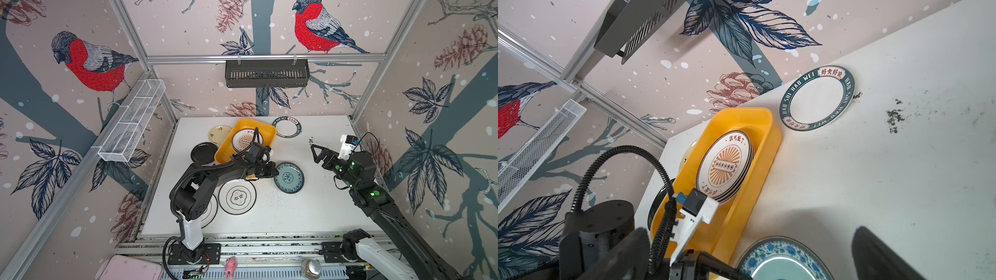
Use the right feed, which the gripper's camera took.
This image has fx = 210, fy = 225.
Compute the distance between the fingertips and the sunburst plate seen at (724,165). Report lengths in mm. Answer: ~437 mm
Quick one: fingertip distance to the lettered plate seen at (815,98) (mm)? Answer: ~438 mm
